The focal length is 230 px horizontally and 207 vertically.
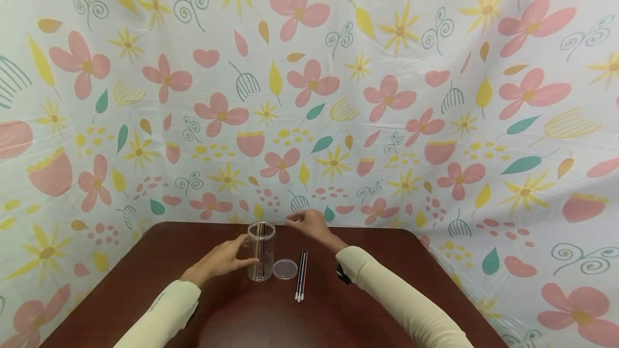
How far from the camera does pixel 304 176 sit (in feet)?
2.66

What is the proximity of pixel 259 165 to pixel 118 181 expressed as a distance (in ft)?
1.31

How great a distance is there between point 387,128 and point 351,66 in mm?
223

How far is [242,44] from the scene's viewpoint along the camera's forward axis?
23.41 inches

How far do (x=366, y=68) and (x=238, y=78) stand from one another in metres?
0.35

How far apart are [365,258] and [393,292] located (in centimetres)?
7.8

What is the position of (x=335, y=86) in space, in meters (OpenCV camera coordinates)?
(0.098, -0.277, 0.654)

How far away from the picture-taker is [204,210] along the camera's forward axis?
86.0cm

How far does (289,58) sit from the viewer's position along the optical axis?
623 millimetres

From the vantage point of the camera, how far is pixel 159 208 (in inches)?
33.11

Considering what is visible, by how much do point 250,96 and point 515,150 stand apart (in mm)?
743

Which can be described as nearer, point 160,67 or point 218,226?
point 160,67

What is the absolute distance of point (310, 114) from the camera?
70.7cm

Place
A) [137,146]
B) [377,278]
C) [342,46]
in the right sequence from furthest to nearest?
[137,146] → [342,46] → [377,278]

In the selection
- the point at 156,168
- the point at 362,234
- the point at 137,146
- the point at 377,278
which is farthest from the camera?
the point at 362,234

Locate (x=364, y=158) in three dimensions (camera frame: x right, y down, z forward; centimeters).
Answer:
(20.8, -5.7, 75.8)

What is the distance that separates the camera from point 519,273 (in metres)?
0.58

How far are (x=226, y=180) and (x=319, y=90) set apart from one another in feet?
1.46

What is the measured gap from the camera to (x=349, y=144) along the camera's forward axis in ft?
2.41

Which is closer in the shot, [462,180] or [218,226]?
[462,180]

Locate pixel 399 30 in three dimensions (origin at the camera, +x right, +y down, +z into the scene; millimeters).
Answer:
(256, -417, 598)

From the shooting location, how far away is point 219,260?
21.18 inches

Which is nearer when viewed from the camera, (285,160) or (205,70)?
(205,70)
